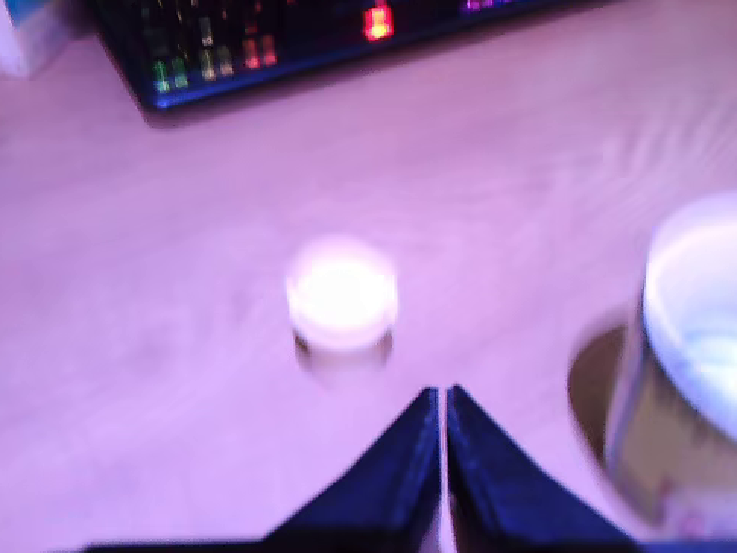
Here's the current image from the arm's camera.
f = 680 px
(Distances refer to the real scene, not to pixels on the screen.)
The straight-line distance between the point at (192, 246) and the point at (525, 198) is 6.1 in.
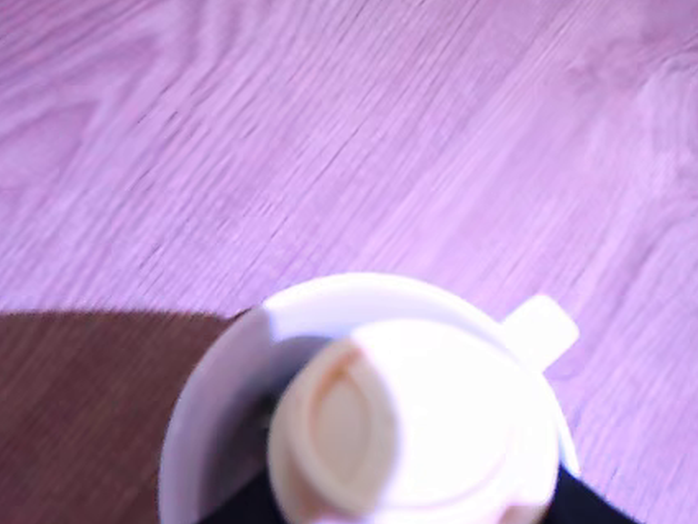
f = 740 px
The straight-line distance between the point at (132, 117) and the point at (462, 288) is 5.0 in.
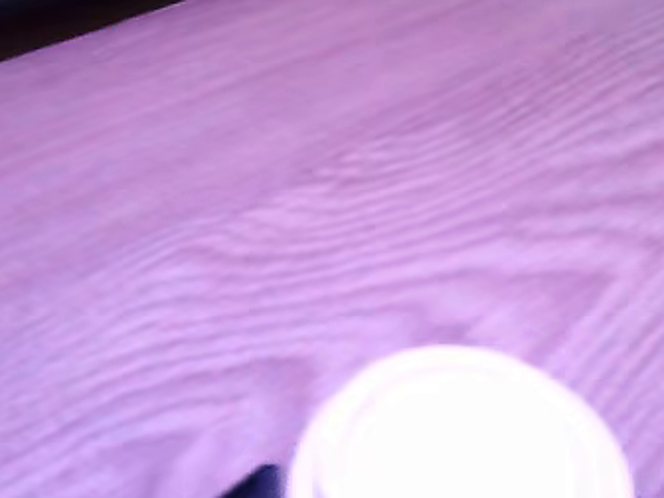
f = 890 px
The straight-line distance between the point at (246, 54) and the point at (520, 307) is 4.2 in.
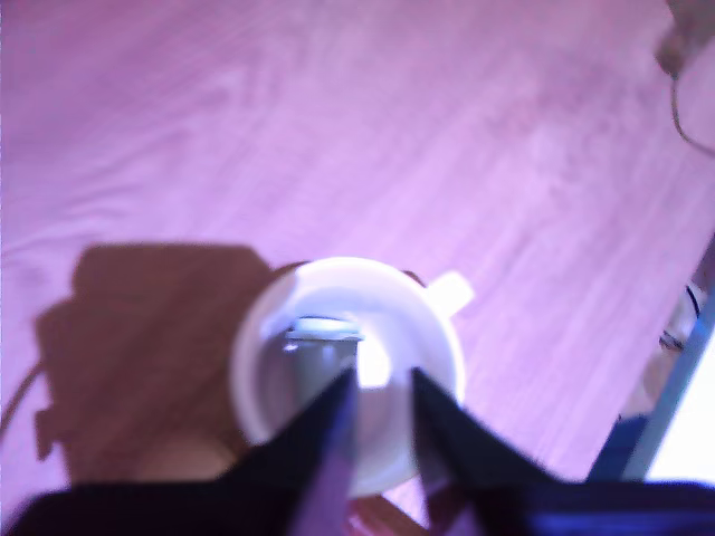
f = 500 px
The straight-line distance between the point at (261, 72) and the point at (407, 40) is 3.8 in.
